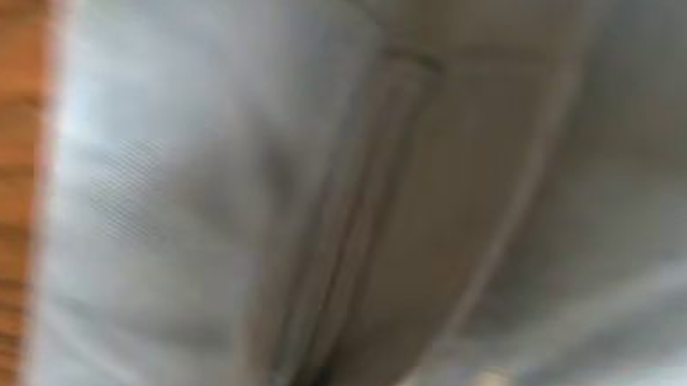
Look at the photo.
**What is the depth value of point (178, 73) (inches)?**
3.7 in

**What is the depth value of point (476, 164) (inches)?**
3.6 in

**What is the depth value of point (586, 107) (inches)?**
3.4 in

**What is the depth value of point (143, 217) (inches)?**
4.1 in

